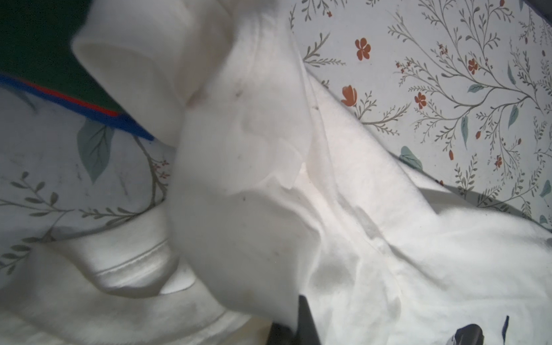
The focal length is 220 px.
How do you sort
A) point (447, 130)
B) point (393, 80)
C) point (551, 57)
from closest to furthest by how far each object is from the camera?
point (393, 80) < point (447, 130) < point (551, 57)

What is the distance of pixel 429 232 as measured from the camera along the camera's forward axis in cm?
20.0

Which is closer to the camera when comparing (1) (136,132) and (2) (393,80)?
(1) (136,132)

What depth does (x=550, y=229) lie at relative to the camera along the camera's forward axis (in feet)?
0.91

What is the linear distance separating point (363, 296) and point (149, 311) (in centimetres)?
14.8

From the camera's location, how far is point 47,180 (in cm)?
12.0

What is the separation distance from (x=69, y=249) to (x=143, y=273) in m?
0.04

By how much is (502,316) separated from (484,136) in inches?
8.59

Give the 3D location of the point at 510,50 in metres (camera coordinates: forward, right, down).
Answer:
(0.253, 0.280, -0.136)

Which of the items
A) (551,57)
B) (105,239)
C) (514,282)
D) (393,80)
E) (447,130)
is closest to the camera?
(105,239)

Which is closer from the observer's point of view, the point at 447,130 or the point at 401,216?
the point at 401,216

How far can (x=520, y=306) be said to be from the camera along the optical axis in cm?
26.8

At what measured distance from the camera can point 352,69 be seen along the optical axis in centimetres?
17.9

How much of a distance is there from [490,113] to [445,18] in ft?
0.37

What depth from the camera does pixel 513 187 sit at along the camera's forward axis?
25.1cm

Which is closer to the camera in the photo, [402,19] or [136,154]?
[136,154]

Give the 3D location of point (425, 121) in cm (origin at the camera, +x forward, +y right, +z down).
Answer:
(20.5, 14.3, -4.5)

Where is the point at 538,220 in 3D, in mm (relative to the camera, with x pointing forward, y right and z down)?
(268, 346, 59)

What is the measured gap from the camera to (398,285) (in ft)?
0.62

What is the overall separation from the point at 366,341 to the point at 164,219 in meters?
0.17

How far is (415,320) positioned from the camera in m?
0.21

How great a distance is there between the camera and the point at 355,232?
0.17 metres

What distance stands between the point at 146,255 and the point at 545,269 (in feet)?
1.53
